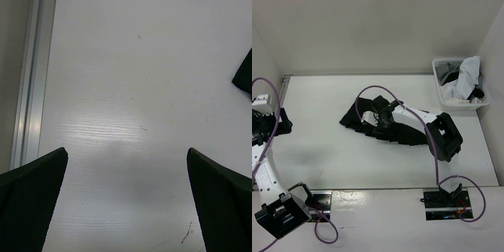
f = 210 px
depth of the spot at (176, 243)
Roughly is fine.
About 35 centimeters.
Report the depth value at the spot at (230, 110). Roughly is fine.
About 37 centimeters.
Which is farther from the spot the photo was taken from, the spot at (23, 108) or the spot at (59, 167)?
The spot at (23, 108).
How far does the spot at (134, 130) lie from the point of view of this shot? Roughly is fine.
About 36 centimeters.
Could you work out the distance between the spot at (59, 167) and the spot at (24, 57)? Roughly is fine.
About 30 centimeters.
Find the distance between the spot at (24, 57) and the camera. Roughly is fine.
About 36 centimeters.
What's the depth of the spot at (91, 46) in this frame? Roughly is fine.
About 37 centimeters.
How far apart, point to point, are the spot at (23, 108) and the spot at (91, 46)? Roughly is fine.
About 16 centimeters.
